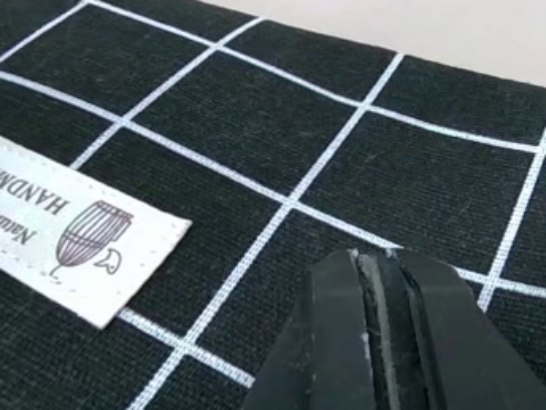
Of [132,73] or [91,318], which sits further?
[132,73]

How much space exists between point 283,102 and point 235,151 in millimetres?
19

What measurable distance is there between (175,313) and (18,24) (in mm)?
106

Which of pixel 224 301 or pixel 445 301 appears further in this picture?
pixel 224 301

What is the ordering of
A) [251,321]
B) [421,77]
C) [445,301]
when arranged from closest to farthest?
[445,301]
[251,321]
[421,77]

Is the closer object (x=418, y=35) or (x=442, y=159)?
(x=442, y=159)

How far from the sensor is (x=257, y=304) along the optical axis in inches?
4.28

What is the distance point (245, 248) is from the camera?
11.7 centimetres

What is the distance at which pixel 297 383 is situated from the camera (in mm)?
65

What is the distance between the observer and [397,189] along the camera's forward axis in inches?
4.93

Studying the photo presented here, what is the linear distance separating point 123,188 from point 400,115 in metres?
0.062

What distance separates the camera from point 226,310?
10.8cm

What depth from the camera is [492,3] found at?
0.655ft

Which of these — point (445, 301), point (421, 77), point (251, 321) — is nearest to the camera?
point (445, 301)

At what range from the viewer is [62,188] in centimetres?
13.0

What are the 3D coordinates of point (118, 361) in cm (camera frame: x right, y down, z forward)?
(-2.5, 2.5, 10.2)

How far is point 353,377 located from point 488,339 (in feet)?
0.054

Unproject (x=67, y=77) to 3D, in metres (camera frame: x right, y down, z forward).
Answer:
(-0.050, -0.031, 0.156)

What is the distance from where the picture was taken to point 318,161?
0.434 ft

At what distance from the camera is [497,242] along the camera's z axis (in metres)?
0.114

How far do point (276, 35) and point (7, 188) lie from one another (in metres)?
0.076

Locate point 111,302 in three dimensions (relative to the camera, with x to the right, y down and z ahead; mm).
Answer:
(-28, 17, 110)
